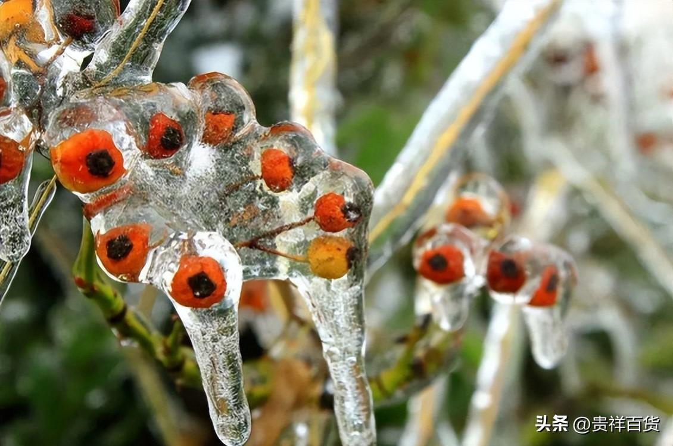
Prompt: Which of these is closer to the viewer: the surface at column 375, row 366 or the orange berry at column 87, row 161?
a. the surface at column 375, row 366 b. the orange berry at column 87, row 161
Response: b

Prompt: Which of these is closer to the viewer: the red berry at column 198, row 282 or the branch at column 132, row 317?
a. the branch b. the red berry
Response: b

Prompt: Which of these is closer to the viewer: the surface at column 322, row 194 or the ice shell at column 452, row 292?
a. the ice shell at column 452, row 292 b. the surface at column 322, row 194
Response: b

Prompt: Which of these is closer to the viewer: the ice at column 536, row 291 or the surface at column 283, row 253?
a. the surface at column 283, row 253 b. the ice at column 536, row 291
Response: a

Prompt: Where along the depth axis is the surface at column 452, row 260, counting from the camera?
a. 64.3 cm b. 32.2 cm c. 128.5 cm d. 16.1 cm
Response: d

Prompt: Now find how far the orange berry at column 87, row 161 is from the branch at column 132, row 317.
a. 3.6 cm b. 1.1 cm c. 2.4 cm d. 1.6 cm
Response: a

